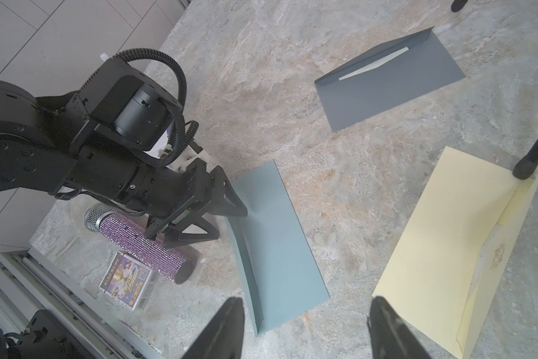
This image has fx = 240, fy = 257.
Find the true width of the teal envelope at 276,238.
4.2 in
Let me know the depth of the cream envelope at 451,238.
12.0 in
How far away does the teal envelope at 276,238 sit from the point where this was shot?
14.5 in
longest dimension the teal envelope at 276,238
8.8 in
